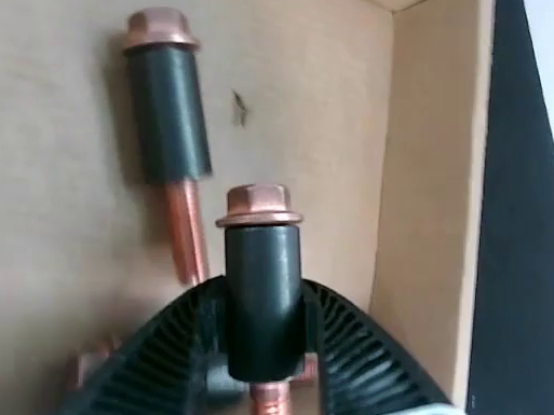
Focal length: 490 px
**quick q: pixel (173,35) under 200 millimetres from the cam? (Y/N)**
Y

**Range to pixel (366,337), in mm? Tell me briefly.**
Looking through the camera, pixel (366,337) is about 101 millimetres away.

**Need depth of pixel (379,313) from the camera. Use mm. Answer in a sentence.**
In this image, the depth of pixel (379,313) is roughly 217 millimetres.

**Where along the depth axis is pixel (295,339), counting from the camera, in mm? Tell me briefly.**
The camera's distance to pixel (295,339) comes out to 116 millimetres.

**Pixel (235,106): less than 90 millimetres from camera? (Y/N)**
N

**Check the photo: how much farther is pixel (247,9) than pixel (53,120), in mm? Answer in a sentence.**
Along the optical axis, pixel (247,9) lies beyond pixel (53,120) by 39 millimetres.

